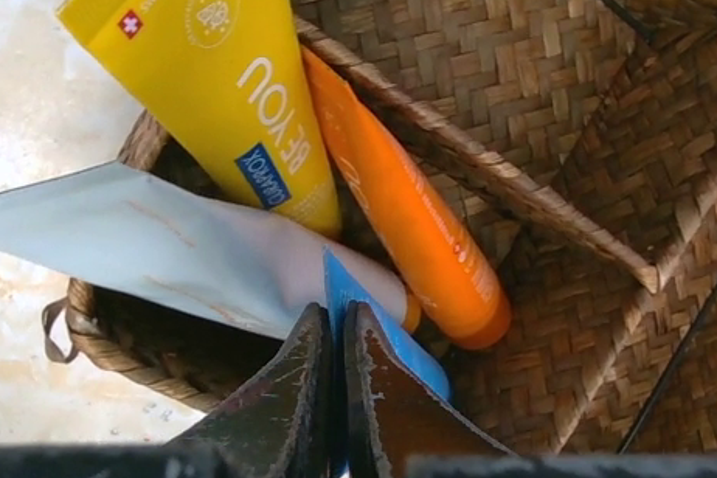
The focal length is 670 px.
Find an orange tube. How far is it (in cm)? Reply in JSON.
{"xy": [433, 250], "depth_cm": 20.4}
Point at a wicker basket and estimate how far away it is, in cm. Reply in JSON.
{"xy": [699, 188], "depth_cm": 21.1}
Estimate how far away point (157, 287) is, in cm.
14.3
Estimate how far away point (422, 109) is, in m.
0.17
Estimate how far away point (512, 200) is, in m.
0.23
